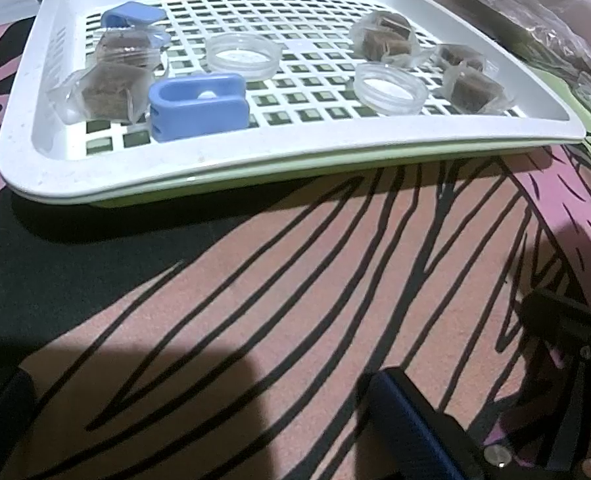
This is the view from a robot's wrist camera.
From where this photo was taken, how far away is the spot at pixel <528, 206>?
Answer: I'd say 19.5 cm.
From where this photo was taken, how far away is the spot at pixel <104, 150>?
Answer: I'd say 14.9 cm.
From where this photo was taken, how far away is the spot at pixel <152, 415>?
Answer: I'd say 10.1 cm.
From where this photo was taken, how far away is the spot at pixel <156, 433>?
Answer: I'd say 9.8 cm.
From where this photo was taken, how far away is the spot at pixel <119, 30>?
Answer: I'd say 18.1 cm.
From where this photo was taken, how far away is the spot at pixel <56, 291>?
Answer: I'd say 11.8 cm.
